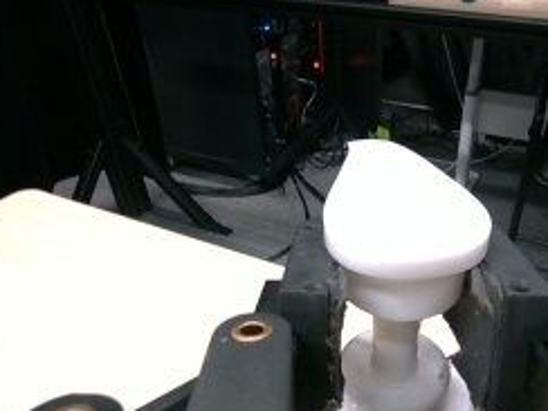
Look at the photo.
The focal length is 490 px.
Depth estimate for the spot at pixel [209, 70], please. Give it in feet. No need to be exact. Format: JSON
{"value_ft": 5}

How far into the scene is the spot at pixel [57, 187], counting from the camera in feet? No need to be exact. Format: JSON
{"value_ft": 6}

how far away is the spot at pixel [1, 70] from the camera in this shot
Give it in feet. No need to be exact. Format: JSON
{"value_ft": 5}

